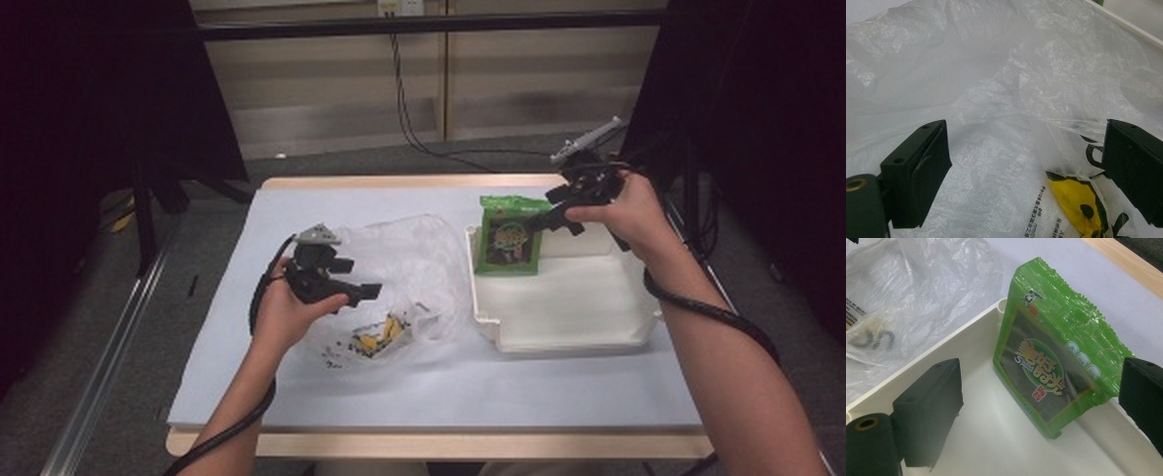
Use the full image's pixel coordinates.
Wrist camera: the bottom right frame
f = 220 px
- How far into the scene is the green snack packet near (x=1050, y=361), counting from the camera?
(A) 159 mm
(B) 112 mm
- (A) 159 mm
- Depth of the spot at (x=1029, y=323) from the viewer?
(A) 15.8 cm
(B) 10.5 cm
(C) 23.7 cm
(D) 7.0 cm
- (A) 15.8 cm
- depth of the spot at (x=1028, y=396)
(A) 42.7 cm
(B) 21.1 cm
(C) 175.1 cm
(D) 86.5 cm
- (B) 21.1 cm
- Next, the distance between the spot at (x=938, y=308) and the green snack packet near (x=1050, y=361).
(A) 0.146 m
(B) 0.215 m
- (B) 0.215 m
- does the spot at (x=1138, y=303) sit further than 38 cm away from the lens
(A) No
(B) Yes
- (A) No
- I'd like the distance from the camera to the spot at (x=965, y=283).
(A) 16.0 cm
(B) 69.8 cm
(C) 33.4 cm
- (C) 33.4 cm
